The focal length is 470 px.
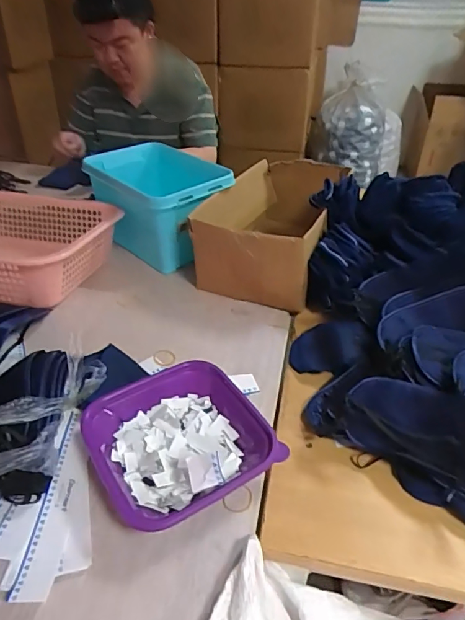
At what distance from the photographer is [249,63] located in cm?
236.6

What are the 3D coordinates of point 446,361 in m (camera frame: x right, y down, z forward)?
(0.270, 0.065, 0.589)

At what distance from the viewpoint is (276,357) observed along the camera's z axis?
678 mm

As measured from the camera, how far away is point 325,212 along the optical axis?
0.760 metres

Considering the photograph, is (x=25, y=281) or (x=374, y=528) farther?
(x=25, y=281)

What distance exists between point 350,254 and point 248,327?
7.74 inches

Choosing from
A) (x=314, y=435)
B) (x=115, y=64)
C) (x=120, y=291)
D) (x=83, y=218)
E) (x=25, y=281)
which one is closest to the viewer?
(x=314, y=435)

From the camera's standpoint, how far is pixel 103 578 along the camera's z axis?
43.8 cm

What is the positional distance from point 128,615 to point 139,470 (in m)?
0.135

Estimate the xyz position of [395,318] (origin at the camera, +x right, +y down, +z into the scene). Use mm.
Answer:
(220, 11, 629)

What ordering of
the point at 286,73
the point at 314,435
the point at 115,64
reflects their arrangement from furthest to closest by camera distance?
the point at 286,73
the point at 115,64
the point at 314,435

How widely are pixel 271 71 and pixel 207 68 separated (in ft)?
1.259

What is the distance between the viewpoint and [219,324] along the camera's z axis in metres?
0.752

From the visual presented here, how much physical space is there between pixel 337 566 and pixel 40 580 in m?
0.278

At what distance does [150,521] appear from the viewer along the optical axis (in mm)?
448

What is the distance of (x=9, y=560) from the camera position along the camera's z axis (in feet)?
1.443

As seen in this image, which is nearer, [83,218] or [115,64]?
[83,218]

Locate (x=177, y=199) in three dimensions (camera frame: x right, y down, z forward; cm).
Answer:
(-9.4, -18.7, 79.0)

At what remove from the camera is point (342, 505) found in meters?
0.503

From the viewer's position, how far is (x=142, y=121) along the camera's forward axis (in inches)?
54.54

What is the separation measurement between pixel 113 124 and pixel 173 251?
77.7cm

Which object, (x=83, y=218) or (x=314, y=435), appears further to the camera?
(x=83, y=218)

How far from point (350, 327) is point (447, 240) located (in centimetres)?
19.6
